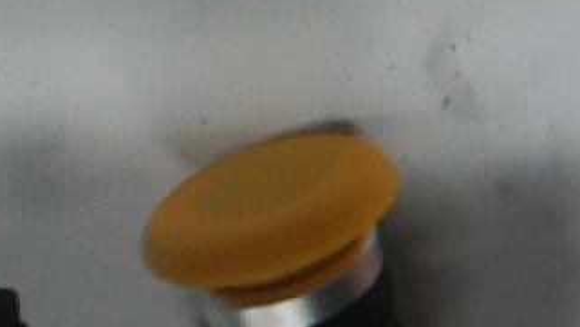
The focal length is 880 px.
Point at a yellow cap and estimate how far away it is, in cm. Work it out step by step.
Pixel: (268, 221)
Opposite edges: (160, 275), (390, 161)
Apparent size = √((390 - 160)² + (275 - 161)²) = 257 px
Actual size ≈ 4.0 cm
Distance from the camera = focal length × actual size / apparent size = 880 × 4.0 / 257 = 13.7 cm
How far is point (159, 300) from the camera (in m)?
0.151
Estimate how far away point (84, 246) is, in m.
0.146
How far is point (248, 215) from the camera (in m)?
0.130
